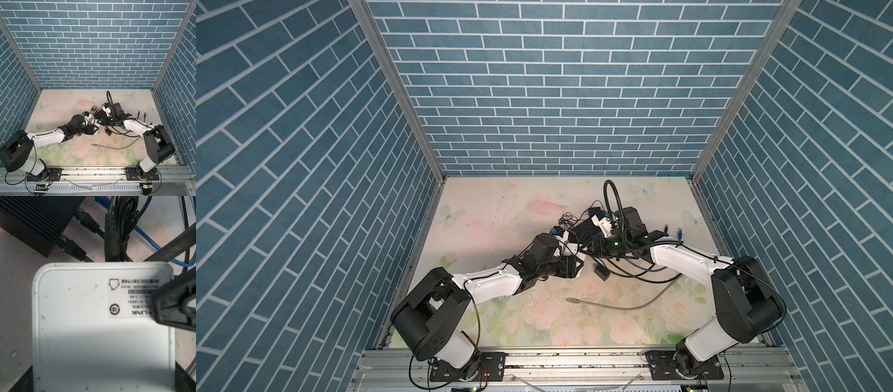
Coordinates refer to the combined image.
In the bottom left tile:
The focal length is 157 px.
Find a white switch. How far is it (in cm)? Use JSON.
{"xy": [92, 326], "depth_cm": 7.4}
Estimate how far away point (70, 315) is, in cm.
7.4
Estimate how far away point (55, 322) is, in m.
0.07
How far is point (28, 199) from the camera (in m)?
0.15
